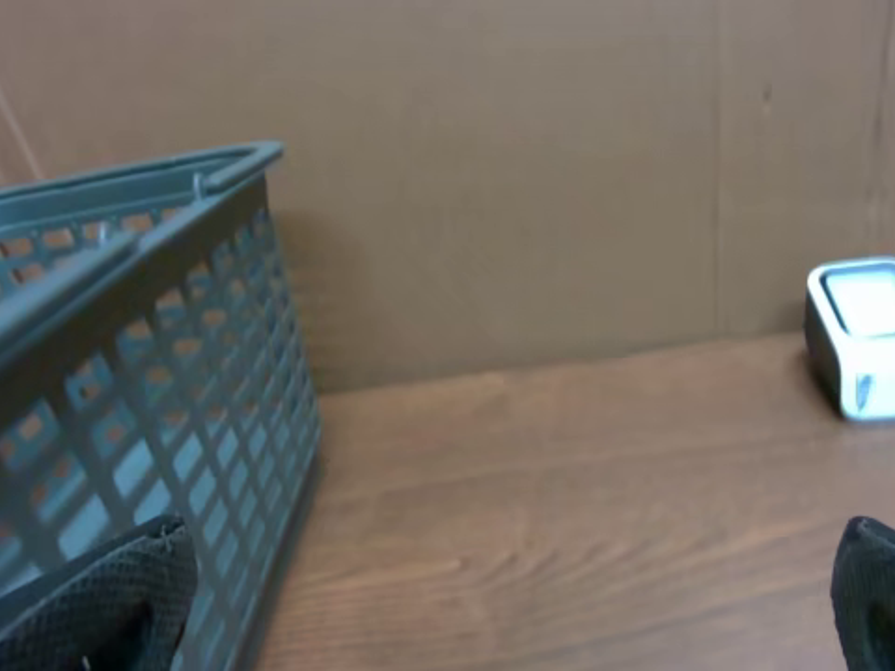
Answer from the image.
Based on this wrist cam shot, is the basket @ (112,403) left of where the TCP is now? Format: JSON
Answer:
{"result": true}
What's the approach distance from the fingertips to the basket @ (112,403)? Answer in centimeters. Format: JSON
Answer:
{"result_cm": 14.2}
